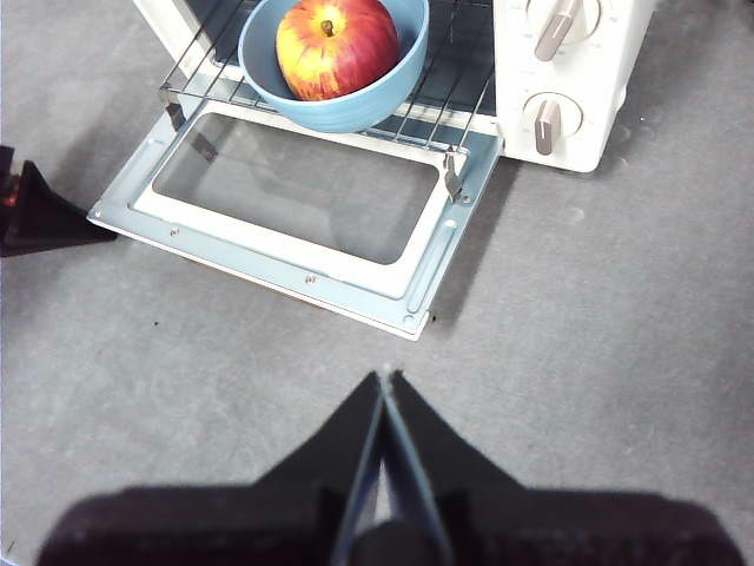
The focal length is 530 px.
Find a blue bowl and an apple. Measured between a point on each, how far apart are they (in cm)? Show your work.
Blue bowl: pixel (357, 111), depth ≈ 31.0 cm
Apple: pixel (336, 46), depth ≈ 30.6 cm
Gap in the image plane ≈ 3.8 cm
Depth gap = 31.0 − 30.6 = 0.4 cm
Distance = √(gap in the image plane² + depth gap²) = √(3.8² + 0.4²) = 3.8 cm
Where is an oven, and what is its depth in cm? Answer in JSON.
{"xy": [289, 206], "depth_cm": 45.3}
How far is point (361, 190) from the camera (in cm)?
44.5
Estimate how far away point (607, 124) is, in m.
0.33
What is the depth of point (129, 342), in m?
0.42
